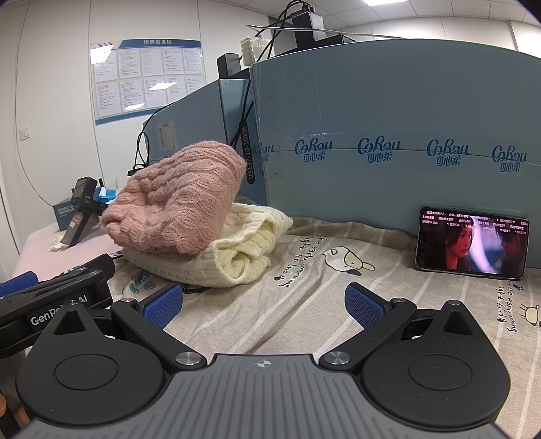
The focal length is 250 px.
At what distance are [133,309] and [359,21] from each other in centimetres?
445.6

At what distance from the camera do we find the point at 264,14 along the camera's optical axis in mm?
2593

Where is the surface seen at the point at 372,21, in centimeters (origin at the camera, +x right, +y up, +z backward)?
(170.2, 315.8, -268.4)

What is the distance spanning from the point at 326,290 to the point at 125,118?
2.17m

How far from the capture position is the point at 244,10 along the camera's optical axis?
235.7 cm

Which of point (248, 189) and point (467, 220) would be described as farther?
point (248, 189)

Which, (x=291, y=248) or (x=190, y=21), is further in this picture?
(x=190, y=21)

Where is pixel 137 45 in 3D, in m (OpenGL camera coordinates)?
(-1.128, 1.609, -1.632)

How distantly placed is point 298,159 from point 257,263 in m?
0.15

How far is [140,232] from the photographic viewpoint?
10.80 inches

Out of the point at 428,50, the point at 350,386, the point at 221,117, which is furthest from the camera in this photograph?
the point at 221,117

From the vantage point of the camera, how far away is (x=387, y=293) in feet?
0.72

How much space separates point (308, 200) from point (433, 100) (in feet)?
0.71

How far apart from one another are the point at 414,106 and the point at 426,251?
169 mm

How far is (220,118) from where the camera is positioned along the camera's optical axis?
0.41 meters

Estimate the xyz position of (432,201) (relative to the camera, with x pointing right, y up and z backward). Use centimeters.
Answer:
(20.5, 2.7, -25.3)

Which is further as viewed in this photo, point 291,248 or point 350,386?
point 291,248

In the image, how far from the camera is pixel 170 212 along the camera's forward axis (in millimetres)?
245

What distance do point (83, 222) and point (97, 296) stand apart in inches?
21.44

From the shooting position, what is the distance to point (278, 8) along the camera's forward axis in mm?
2452

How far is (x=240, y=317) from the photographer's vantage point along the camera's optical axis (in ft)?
0.72

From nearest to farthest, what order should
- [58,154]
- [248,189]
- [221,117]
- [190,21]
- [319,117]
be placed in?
1. [319,117]
2. [221,117]
3. [248,189]
4. [58,154]
5. [190,21]

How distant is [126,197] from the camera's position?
0.33 m
